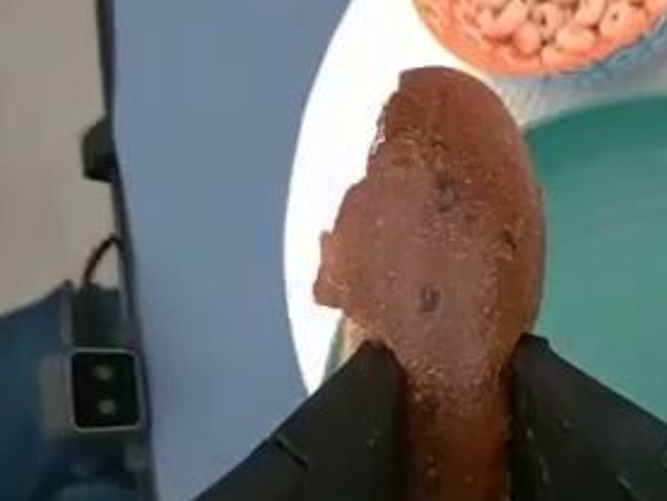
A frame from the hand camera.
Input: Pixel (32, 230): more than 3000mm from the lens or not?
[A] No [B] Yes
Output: A
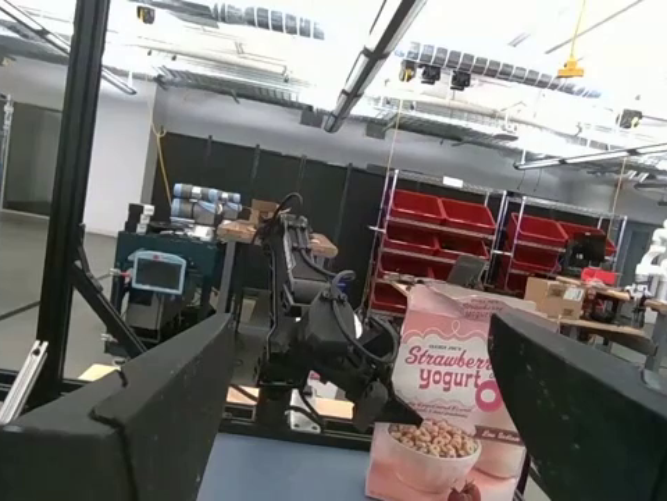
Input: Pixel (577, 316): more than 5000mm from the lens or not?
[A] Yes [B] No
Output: B
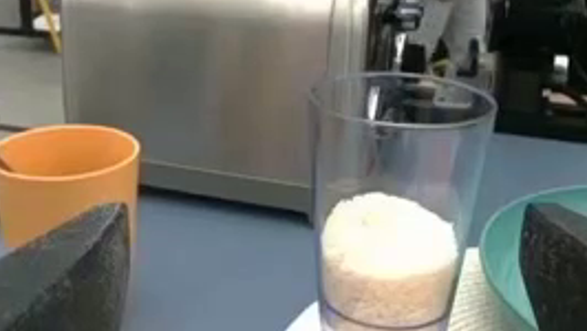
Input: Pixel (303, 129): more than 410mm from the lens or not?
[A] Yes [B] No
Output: A
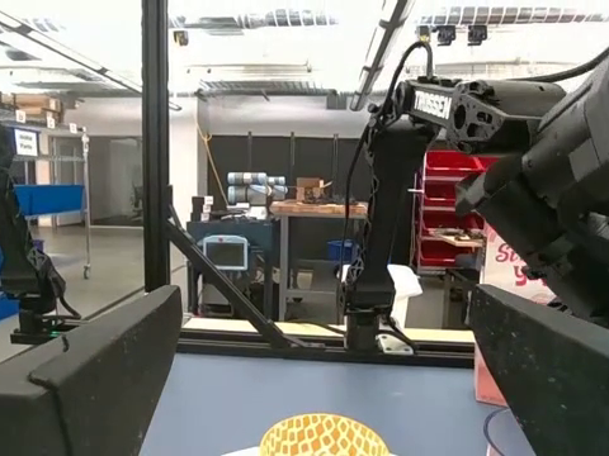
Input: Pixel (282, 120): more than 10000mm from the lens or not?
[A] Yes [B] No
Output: B
